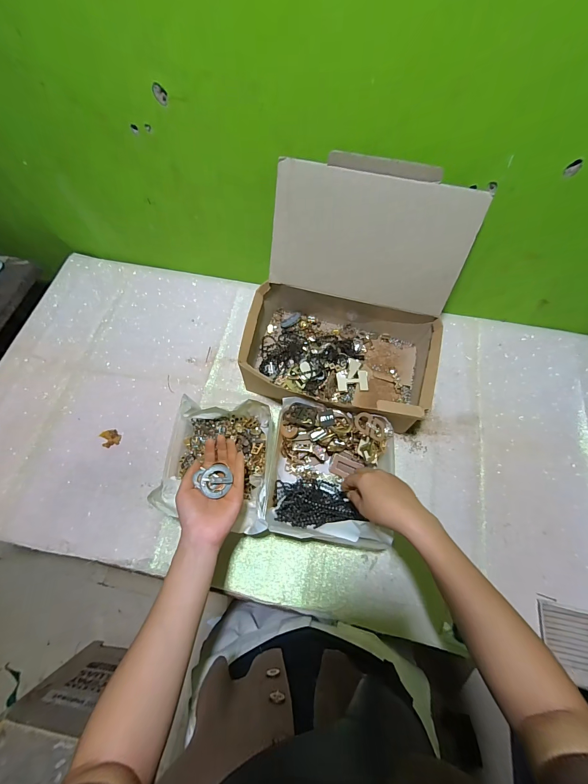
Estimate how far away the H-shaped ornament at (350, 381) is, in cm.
60.7
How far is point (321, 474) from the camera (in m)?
0.466
